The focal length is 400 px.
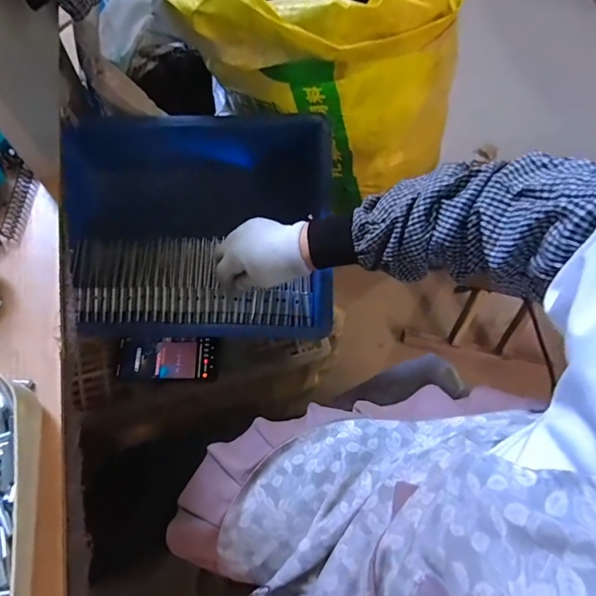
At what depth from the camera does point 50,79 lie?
0.38m

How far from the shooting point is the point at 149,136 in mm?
596

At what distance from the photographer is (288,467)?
0.42 metres

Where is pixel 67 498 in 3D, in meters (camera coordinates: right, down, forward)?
(-0.166, 0.144, 0.266)

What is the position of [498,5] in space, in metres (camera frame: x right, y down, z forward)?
(0.619, -0.913, 1.395)

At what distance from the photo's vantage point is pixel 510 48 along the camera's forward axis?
54.09 inches

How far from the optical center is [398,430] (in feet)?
1.40

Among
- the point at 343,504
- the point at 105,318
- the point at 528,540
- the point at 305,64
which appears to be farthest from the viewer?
the point at 105,318

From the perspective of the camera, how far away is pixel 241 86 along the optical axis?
58.2 cm

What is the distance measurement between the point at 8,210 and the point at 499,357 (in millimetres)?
908

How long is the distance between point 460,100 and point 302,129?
1.08 meters

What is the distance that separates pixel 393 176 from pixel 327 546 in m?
0.57

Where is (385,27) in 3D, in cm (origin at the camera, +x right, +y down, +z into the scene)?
(8.5, -27.3, 43.6)

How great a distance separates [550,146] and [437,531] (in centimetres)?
147.4

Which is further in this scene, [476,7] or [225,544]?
[476,7]

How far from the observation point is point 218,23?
446 millimetres

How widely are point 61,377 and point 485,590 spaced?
31.0 cm

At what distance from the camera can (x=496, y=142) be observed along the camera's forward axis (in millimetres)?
1454

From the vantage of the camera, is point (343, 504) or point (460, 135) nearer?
point (343, 504)

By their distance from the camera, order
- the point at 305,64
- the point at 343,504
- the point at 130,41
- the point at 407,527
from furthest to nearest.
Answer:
1. the point at 130,41
2. the point at 305,64
3. the point at 343,504
4. the point at 407,527

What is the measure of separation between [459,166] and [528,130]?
4.172 feet

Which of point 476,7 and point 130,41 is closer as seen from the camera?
point 130,41

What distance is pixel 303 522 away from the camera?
15.75 inches
